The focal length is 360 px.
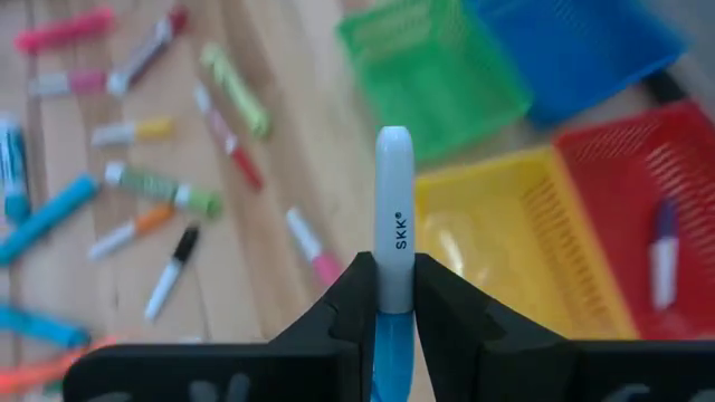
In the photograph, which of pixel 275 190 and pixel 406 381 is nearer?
pixel 406 381

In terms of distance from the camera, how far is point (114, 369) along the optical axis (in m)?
0.036

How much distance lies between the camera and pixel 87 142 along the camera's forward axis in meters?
0.380

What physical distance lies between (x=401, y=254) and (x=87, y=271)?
1.177 feet

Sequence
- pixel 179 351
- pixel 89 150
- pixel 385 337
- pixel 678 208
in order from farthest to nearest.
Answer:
pixel 89 150 > pixel 678 208 > pixel 385 337 > pixel 179 351

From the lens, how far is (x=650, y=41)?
11.71 inches

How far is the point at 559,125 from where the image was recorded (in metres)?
0.331

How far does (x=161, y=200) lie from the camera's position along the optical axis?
0.348 m

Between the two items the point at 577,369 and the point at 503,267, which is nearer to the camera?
the point at 577,369

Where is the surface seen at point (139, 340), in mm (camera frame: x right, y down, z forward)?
(-189, 117, 309)

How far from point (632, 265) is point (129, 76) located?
1.674 feet

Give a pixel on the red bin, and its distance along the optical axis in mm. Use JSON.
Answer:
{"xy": [664, 257], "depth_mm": 277}

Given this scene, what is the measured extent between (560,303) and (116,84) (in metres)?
0.475

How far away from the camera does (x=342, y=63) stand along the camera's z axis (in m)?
0.378

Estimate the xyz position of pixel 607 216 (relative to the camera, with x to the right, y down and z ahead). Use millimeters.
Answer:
(207, 10, 299)

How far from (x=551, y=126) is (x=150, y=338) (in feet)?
1.299

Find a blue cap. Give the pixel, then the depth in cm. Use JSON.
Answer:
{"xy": [390, 233], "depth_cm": 9.5}

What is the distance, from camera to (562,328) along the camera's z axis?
275 mm

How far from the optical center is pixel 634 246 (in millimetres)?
289
